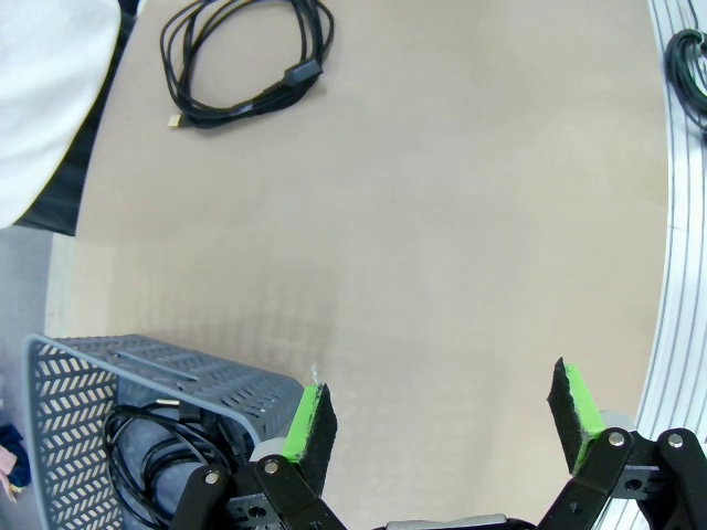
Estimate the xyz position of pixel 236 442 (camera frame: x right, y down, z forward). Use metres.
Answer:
(-0.104, 0.151, 0.322)

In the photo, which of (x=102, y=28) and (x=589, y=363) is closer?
(x=589, y=363)

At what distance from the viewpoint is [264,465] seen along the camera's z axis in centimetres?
8.9

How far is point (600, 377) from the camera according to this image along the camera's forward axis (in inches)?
11.34

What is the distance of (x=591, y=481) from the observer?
0.224 ft

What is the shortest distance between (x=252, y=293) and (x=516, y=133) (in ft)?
0.871

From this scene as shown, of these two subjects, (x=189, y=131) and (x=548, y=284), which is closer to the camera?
(x=548, y=284)

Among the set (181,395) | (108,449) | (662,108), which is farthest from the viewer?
(108,449)

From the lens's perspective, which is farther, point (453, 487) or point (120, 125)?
point (120, 125)

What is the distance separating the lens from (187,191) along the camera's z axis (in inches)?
13.92

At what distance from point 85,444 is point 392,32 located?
1.625 feet

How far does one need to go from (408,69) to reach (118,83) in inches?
13.08

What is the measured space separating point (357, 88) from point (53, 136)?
339mm

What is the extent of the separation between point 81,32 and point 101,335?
1.148 ft

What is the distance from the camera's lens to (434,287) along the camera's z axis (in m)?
0.314

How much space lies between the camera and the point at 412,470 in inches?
12.23

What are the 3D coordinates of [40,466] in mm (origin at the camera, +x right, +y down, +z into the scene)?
(-279, 173, 244)

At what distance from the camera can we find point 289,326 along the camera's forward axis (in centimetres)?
33.2

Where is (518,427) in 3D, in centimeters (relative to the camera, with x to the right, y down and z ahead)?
(13.7, 13.1, 29.8)

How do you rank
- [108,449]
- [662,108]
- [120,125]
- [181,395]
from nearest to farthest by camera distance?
[181,395]
[662,108]
[108,449]
[120,125]

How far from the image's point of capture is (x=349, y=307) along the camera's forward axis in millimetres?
325

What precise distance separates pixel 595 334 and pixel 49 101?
23.08 inches

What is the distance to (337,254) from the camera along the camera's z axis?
328mm
